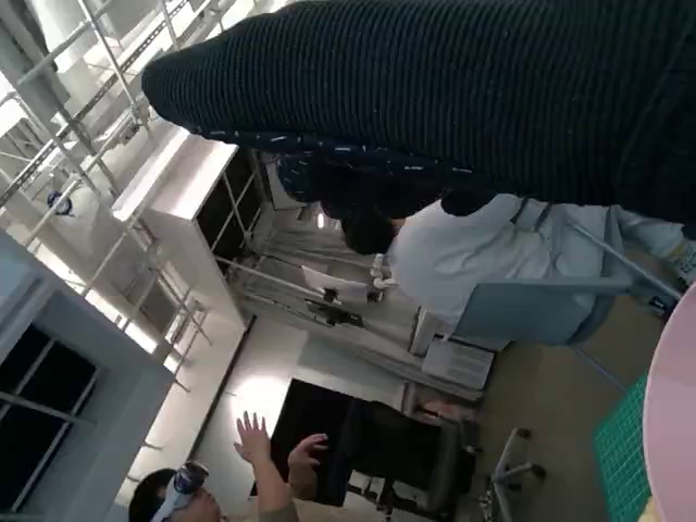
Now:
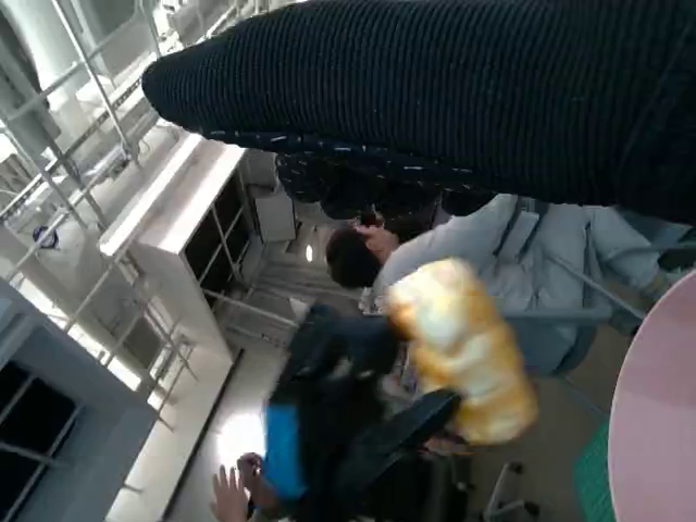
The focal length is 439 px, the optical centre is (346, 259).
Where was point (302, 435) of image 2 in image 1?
moved
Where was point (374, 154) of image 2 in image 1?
on the gripper
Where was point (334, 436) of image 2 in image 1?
moved
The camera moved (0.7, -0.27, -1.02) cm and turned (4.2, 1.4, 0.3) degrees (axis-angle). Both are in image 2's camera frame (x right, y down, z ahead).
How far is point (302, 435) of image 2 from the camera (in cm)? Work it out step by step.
Match in image 1: it moved, so can't triangulate
Depth by eye ≈ 19.0 cm
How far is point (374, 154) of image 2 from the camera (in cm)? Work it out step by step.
Match in image 1: it moves with the camera, so can't triangulate
Depth by eye ≈ 7.7 cm
